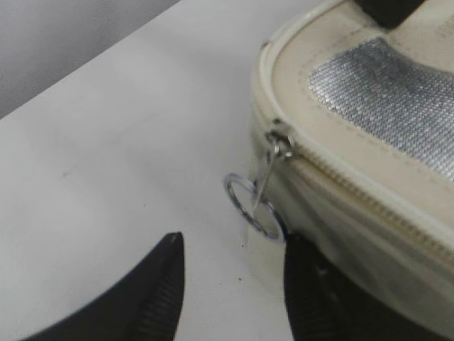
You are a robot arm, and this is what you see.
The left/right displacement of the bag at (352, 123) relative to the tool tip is 32mm right.
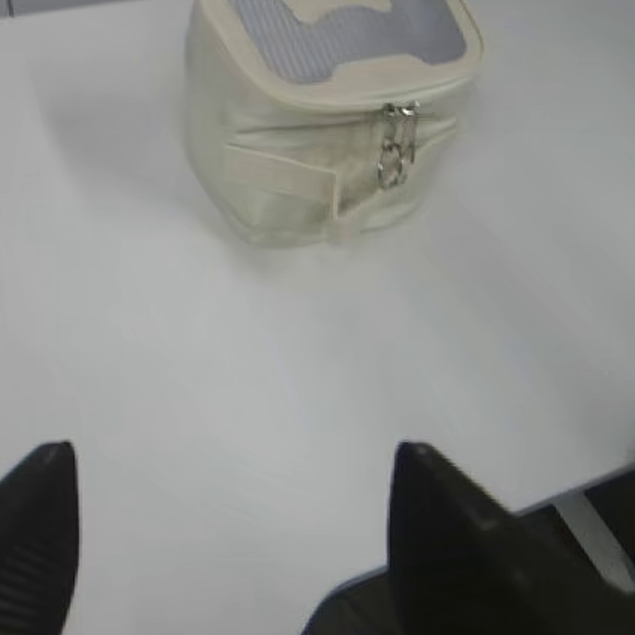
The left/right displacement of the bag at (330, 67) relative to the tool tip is 64mm right.
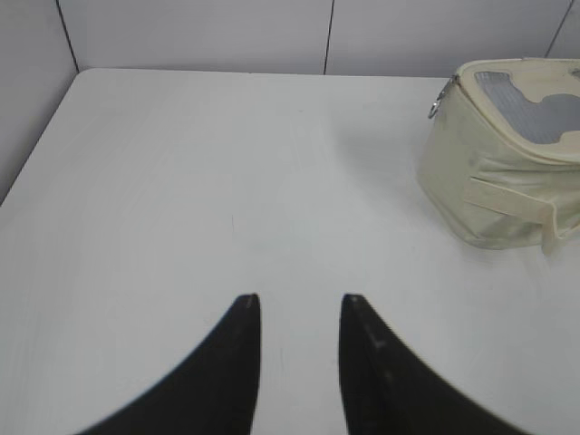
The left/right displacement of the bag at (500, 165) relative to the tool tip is 183mm right.
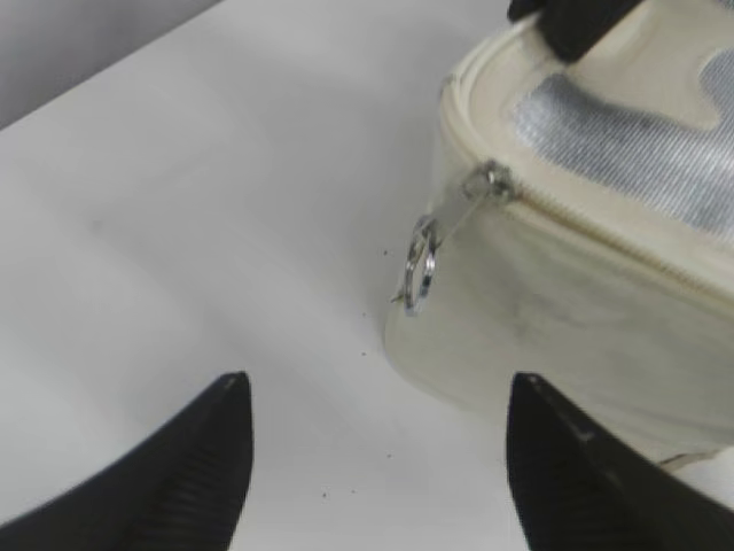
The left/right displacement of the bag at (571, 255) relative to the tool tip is 47mm right.
